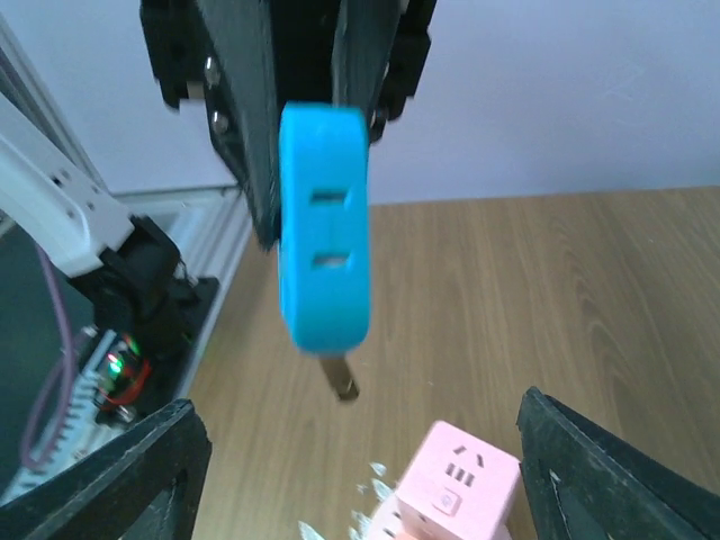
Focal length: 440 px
Q: Do we move right or left to line up with the pink socket block at <456, 489>?
A: right
Q: wrist camera vertical offset from the gripper axis to the pink socket block at <456, 489>
Use centimetres.
A: 16.1 down
Q: What is the forward (approach-axis) distance from the jaw tips to the pink socket block at <456, 489>? Use centimetres.
A: 10.6
